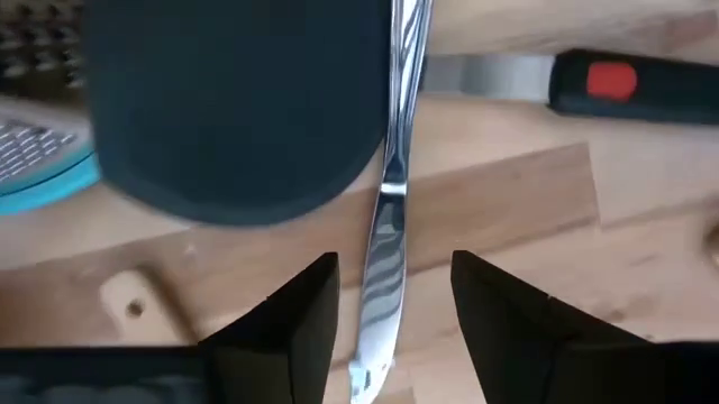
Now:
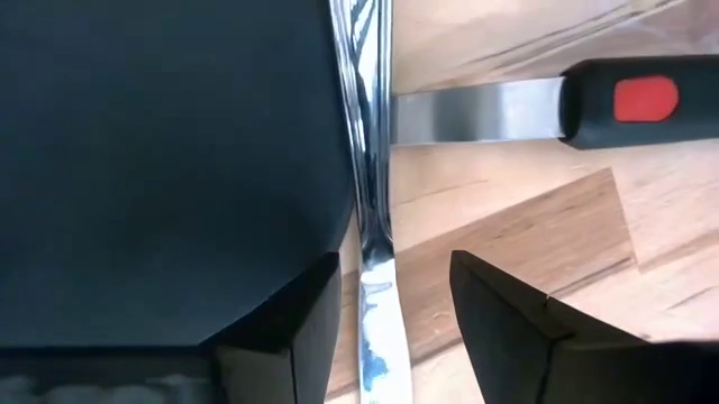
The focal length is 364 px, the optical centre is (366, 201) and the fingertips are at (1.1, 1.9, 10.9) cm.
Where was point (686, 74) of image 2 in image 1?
[645, 66]
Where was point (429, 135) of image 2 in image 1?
[457, 86]
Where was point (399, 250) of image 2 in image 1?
[413, 178]
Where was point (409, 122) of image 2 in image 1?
[439, 77]
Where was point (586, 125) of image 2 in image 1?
[565, 94]
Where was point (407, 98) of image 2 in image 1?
[436, 61]
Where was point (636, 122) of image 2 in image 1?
[603, 97]
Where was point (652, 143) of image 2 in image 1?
[615, 117]
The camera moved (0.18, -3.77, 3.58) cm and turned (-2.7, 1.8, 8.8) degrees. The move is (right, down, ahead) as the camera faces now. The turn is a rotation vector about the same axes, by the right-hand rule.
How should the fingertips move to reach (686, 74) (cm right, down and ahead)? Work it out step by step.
In image 1: (645, 66)
Lens distortion: small
Without the rotation = (645, 66) rotated by (2.7, -1.8, -8.8) degrees = (608, 9)
Shift in x = 608 - 686 = -78 px
Pixels from centre = 608 - 366 = 242 px
Depth = (focal length * move right - pixels from centre * move ahead) / shift = (364 * 0.18 - 242 * 3.58) / (-78) = (65.52 - 866.36) / (-78) = -800.84 / (-78) = 10.3 cm
Right of the camera = (x - centre x) * depth / focal length = (686 - 366) * 10.3 / 364 = 9.1 cm
Down from the camera = (y - centre y) * depth / focal length = (74 - 201) * 10.3 / 364 = -3.6 cm
From the fingertips = (right, down, depth) - fingertips = (9.1, -3.6, 10.3) - (1.1, 1.9, 10.9) = (8.0, -5.5, -0.6) cm
Would the fingertips close on that exact spot? no
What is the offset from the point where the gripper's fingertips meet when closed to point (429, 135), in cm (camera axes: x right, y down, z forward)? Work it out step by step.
In image 1: (457, 86)
Lens distortion: small
Without the rotation = (457, 86) rotated by (2.7, -1.8, -8.8) degrees = (426, 56)
Shift in y = 56 - 135 = -79 px
Pixels from centre = 56 - 201 = -145 px
Depth = (focal length * move down - pixels from centre * move ahead) / shift = (364 * (-3.77) - (-145) * 3.58) / (-79) = (-1372.28 - (-519.1)) / (-79) = -853.18 / (-79) = 10.8 cm
Right of the camera = (x - centre x) * depth / focal length = (429 - 366) * 10.8 / 364 = 1.9 cm
Down from the camera = (y - centre y) * depth / focal length = (135 - 201) * 10.8 / 364 = -2.0 cm
From the fingertips = (right, down, depth) - fingertips = (1.9, -2.0, 10.8) - (1.1, 1.9, 10.9) = (0.8, -3.9, -0.1) cm
Would the fingertips close on that exact spot? no
